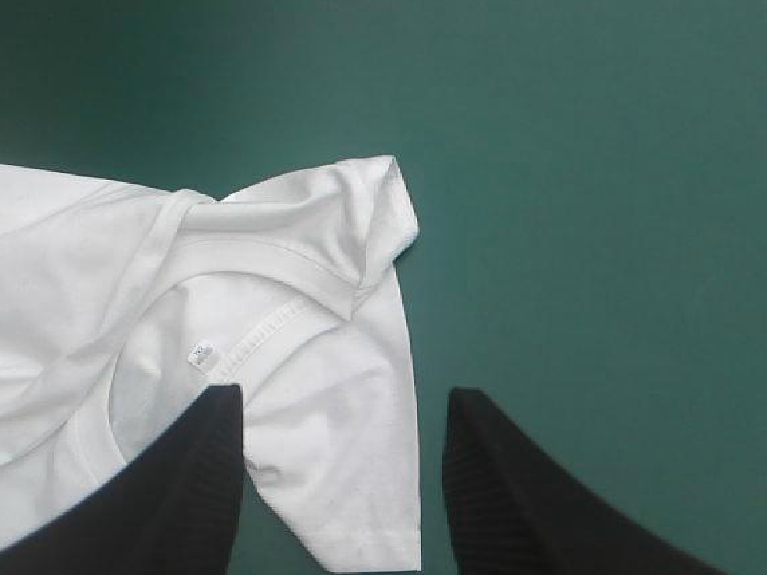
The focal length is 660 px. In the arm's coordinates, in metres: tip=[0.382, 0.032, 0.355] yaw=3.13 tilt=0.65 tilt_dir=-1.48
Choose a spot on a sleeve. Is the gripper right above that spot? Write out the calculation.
Sleeve: at (330, 418)
Spot straight below the gripper: (370, 449)
Offset right in the image ≈ -0.023 m
Offset up in the image ≈ 0.017 m
Image right, in the arm's axes = (cos(yaw), sin(yaw)) = (cos(3.13), sin(3.13)) = (-1.000, 0.012)
Image up, in the arm's axes = (-sin(yaw), cos(yaw)) = (-0.012, -1.000)
Move = offset right × image right + offset up × image up = -0.023 × (-1.000, 0.012) + 0.017 × (-0.012, -1.000) = (0.023, -0.017) m
Goal = tip + move = (0.382, 0.032) + (0.023, -0.017) = (0.405, 0.015) m
Distance to move = √(0.023² + (-0.017)²) = 0.029 m
Lined up (within 0.02 m)? 0.029 ≥ 0.02, so no
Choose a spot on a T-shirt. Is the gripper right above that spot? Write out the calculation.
T-shirt: at (79, 304)
Spot straight below the gripper: (370, 449)
Offset right in the image ≈ -0.178 m
Offset up in the image ≈ 0.082 m
Image right, in the arm's axes = (cos(yaw), sin(yaw)) = (cos(3.13), sin(3.13)) = (-1.000, 0.012)
Image up, in the arm's axes = (-sin(yaw), cos(yaw)) = (-0.012, -1.000)
Move = offset right × image right + offset up × image up = -0.178 × (-1.000, 0.012) + 0.082 × (-0.012, -1.000) = (0.177, -0.084) m
Goal = tip + move = (0.382, 0.032) + (0.177, -0.084) = (0.559, -0.052) m
Distance to move = √(0.177² + (-0.084)²) = 0.196 m
Lined up (within 0.02 m)? 0.196 ≥ 0.02, so no
